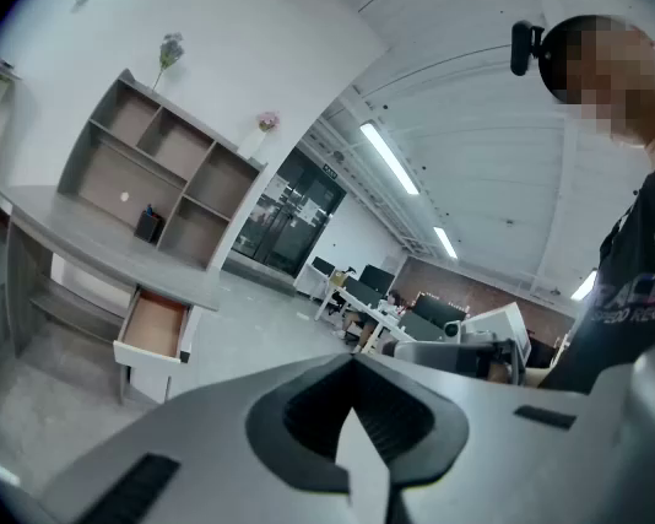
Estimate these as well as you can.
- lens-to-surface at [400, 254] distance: 4.86 m.
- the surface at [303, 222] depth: 3.69 m.
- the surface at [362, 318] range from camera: 2.68 m.
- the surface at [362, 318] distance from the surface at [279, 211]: 2.45 m.
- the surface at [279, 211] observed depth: 3.46 m.
